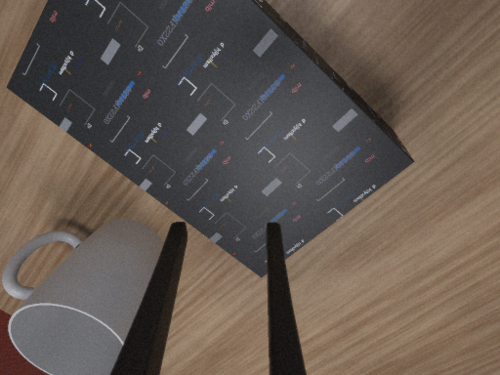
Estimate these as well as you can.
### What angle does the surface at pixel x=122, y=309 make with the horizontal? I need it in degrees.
89 deg

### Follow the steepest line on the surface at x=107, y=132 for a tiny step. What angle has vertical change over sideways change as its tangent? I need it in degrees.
0 deg

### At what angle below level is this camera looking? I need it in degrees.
60 deg

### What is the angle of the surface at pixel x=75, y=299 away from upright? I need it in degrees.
1 deg

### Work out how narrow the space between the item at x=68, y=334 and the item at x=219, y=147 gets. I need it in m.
0.07m

